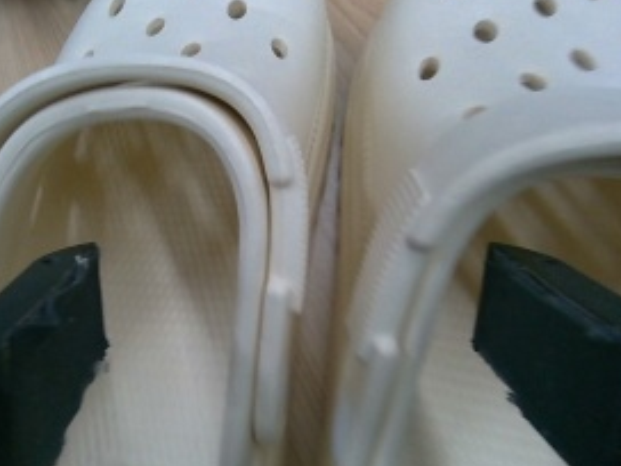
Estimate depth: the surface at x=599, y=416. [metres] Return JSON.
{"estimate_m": 0.07}
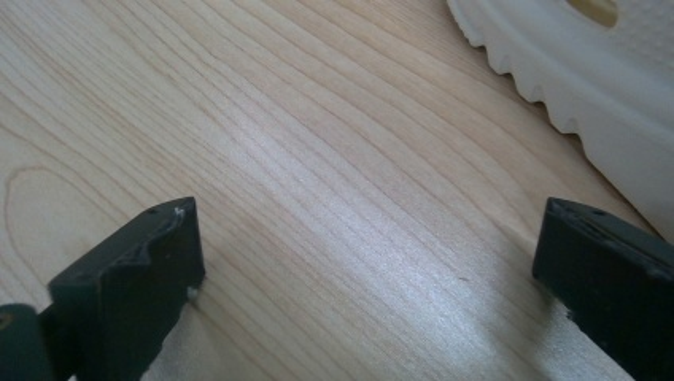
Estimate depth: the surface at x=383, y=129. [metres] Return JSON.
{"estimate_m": 0.12}
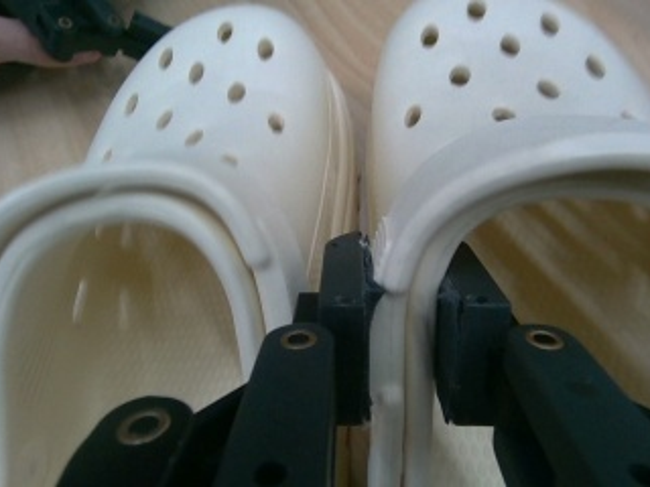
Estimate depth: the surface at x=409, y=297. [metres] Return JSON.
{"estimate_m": 0.09}
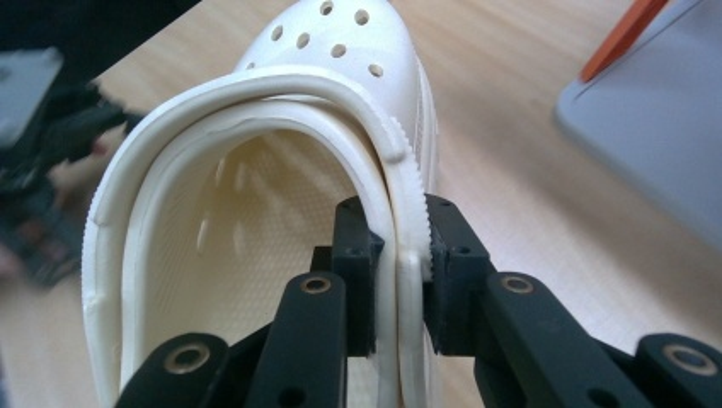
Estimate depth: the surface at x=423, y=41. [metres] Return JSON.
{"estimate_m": 0.29}
